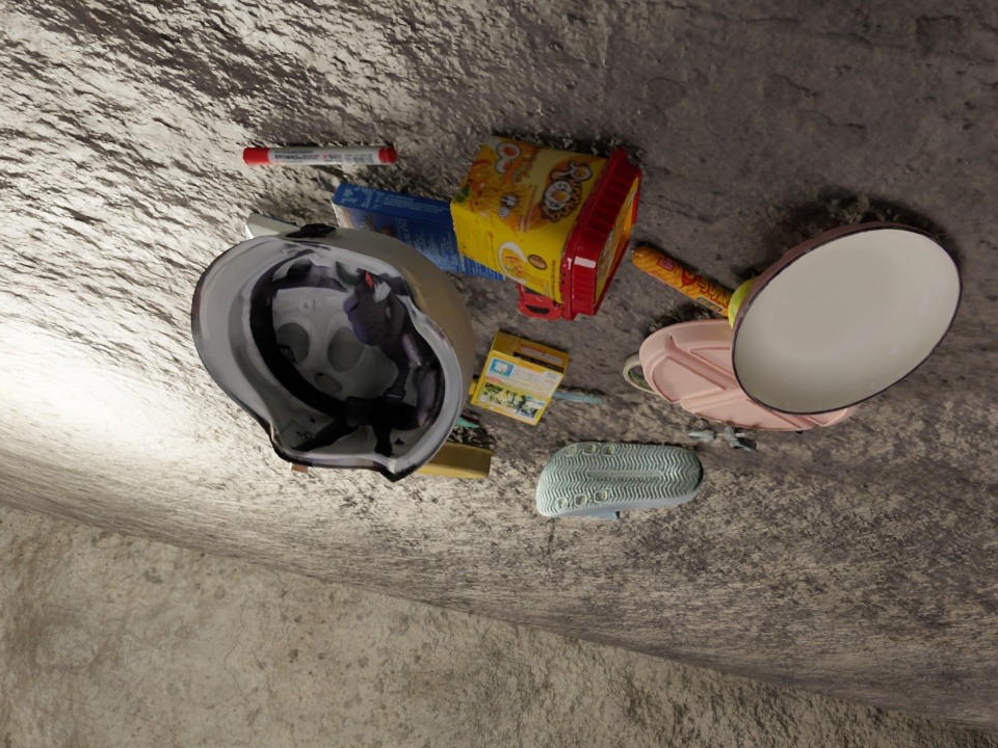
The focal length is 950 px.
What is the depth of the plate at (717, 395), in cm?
96.7
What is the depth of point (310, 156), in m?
0.804
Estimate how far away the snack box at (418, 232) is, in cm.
87.9
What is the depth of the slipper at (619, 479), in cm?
130.0
